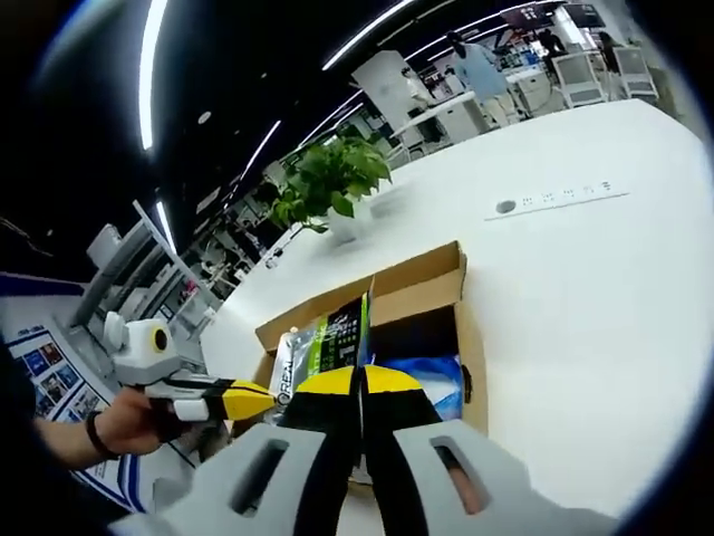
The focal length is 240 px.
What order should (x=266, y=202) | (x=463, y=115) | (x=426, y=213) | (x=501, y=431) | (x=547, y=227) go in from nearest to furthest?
1. (x=501, y=431)
2. (x=547, y=227)
3. (x=426, y=213)
4. (x=463, y=115)
5. (x=266, y=202)

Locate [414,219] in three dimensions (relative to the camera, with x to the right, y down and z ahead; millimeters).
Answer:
(139, -111, 566)

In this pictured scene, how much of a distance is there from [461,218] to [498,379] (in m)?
0.333

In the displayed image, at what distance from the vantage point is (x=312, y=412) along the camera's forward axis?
0.068 metres

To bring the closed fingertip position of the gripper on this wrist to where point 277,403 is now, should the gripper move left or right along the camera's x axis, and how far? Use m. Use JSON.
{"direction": "left", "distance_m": 0.087}

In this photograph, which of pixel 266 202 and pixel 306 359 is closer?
pixel 306 359

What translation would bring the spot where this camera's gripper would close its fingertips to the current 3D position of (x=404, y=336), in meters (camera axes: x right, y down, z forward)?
(0.035, 0.016, 0.095)

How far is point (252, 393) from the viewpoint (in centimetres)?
17.5

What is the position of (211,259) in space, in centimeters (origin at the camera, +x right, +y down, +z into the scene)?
(-352.8, -11.3, 488.8)

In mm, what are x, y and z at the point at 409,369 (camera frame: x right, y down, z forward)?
(50, 101, 208)

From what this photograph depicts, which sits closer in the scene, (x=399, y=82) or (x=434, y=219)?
(x=434, y=219)

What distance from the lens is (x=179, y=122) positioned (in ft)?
6.307

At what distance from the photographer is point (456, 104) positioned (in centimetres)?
218.1

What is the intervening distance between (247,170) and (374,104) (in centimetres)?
336.4

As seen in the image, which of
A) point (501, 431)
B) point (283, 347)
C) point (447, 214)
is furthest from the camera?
point (447, 214)

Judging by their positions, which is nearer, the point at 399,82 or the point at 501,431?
the point at 501,431

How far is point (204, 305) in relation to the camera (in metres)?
1.892

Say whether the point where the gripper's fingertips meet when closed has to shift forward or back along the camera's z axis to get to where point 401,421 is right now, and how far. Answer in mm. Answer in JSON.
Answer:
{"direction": "back", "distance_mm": 63}

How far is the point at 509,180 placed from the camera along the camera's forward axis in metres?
0.415

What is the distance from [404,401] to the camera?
0.077 meters

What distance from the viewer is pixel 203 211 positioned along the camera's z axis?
4.808 metres

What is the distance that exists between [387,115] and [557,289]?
5.414 m

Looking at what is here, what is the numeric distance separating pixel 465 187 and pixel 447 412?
517 mm

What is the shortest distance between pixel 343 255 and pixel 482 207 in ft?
1.332

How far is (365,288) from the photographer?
1.303ft

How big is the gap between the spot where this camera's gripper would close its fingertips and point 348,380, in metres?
0.035

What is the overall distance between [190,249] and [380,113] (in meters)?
5.571
